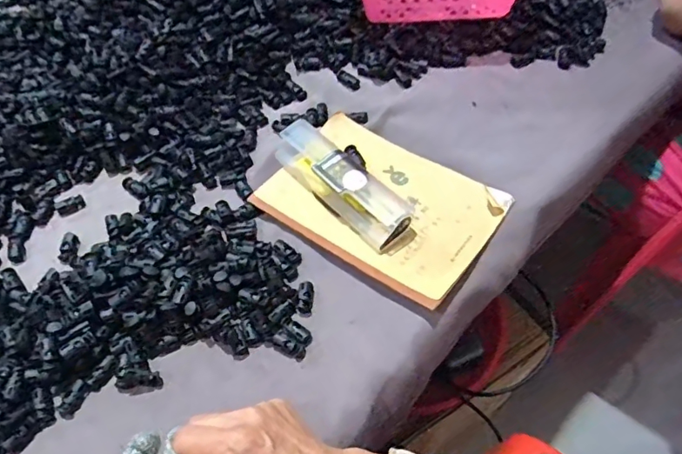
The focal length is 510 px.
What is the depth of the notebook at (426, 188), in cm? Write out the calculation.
Opposite edges: (283, 167), (465, 273)
Actual span ≈ 19.9 cm
Span in pixels = √((465 - 283)² + (273 - 167)²) = 211 px
Depth = focal length · actual span / span in pixels = 510 · 19.9 / 211 = 48.1 cm
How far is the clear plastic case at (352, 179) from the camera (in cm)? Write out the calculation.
Opposite edges: (282, 129), (403, 237)
Actual span ≈ 15.1 cm
Span in pixels = √((403 - 282)² + (237 - 129)²) = 162 px
Depth = focal length · actual span / span in pixels = 510 · 15.1 / 162 = 47.5 cm
